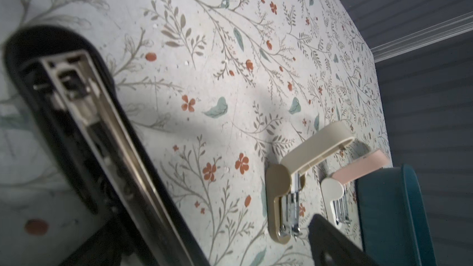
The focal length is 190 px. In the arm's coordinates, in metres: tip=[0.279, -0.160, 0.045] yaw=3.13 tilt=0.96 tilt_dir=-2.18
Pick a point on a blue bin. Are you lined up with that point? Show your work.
Blue bin: pixel (395, 232)
Where the gripper would land if lowered straight down: (180, 216)
Error right in the picture: about 0.329 m
Error up in the picture: about -0.051 m
Picture right, in the arm's axes = (cos(yaw), sin(yaw)) = (cos(3.13), sin(3.13)) = (-1.000, 0.012)
Picture up, in the arm's axes = (-sin(yaw), cos(yaw)) = (-0.012, -1.000)
Move = error right * picture right + error up * picture up = 0.329 * (-1.000, 0.012) + (-0.051) * (-0.012, -1.000) = (-0.328, 0.055) m
Goal = tip + move = (0.279, -0.160) + (-0.328, 0.055) = (-0.049, -0.105) m
Distance to move = sqrt((-0.328)^2 + 0.055^2) = 0.333 m
Lined up (within 0.02 m)? 0.333 >= 0.02, so no
